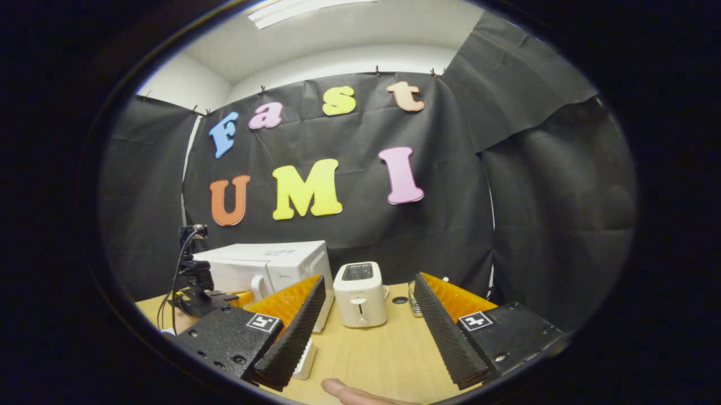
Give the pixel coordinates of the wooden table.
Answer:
(372, 355)

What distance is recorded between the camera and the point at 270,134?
89.1cm

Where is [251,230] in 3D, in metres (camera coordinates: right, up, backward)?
(-0.591, -0.148, -0.823)

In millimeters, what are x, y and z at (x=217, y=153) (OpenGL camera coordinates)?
(-931, 386, -829)

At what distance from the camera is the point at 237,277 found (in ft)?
1.186

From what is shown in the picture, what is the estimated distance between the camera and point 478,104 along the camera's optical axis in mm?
644

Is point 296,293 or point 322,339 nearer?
point 296,293

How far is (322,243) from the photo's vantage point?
0.632m

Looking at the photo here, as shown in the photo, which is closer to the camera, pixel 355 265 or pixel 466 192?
pixel 355 265

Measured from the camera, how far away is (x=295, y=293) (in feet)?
0.351

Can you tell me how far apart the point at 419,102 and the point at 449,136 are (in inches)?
11.96

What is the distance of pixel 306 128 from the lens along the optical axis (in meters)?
0.909

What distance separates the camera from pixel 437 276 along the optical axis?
0.780 m

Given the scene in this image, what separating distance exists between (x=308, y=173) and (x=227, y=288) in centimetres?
69.8

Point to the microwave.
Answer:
(270, 264)

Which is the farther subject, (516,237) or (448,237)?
(448,237)

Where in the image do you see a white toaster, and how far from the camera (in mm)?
(360, 292), 400 mm

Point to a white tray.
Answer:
(307,357)

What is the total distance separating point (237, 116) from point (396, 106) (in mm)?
1055

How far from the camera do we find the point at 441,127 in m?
0.849

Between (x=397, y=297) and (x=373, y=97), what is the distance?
1.178 metres
